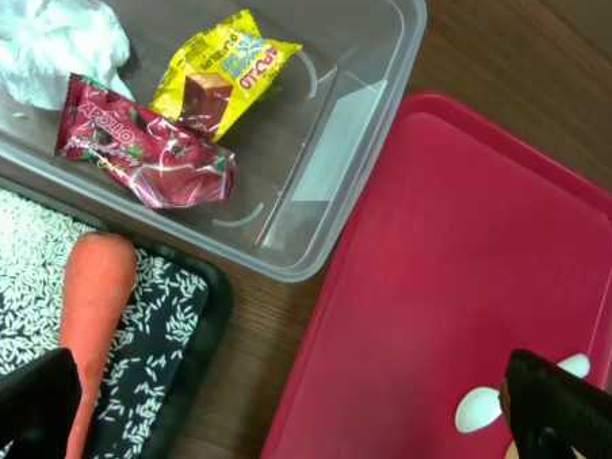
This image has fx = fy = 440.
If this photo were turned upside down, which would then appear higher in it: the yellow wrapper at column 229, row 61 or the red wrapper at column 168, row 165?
the red wrapper
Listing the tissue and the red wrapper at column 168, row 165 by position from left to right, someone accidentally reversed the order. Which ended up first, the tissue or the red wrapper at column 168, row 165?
the red wrapper
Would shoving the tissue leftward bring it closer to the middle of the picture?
no
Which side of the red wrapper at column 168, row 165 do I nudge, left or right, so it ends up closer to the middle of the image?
left
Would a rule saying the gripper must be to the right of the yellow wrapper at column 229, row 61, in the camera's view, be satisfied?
yes
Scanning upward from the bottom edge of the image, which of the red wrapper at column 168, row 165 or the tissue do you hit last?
the tissue
